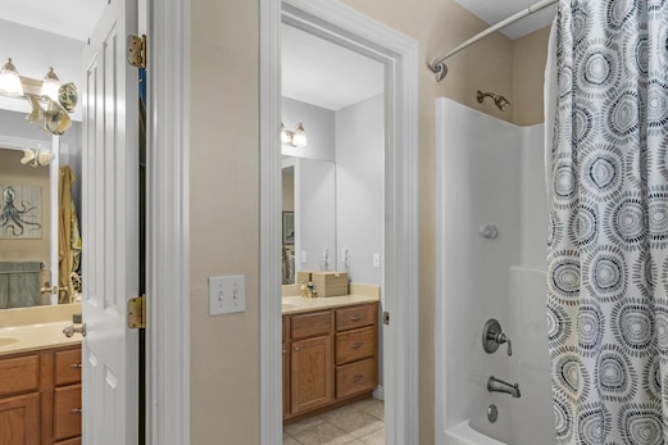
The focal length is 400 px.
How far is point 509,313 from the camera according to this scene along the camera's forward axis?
225 cm

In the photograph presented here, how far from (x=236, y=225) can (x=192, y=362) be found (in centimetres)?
43

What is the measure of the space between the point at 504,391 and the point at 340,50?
7.29 feet

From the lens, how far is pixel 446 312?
1891mm

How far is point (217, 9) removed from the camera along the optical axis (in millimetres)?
1256

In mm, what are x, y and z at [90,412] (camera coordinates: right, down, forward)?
(-964, 752, 1570)

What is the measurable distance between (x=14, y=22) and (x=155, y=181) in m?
1.87

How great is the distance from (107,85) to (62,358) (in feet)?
4.42

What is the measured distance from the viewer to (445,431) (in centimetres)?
181

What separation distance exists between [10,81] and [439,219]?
2.34m

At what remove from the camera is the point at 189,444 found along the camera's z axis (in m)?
1.13

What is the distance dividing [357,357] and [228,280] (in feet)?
7.39

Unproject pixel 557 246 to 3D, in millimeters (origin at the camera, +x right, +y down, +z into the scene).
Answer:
(718, 80, 1292)

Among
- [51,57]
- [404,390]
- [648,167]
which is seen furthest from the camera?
[51,57]

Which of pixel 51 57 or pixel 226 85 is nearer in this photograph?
pixel 226 85

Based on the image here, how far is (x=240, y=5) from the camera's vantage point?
51.5 inches

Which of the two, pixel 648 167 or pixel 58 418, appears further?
pixel 58 418

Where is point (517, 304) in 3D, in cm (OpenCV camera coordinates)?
(103, 46, 224)

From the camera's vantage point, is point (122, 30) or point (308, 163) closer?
point (122, 30)

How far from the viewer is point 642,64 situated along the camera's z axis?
1.20 metres

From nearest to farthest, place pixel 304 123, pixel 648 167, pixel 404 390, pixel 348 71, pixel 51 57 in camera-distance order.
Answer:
pixel 648 167
pixel 404 390
pixel 51 57
pixel 348 71
pixel 304 123

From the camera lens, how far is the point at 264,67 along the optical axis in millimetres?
1344

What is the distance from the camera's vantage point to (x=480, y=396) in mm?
2006
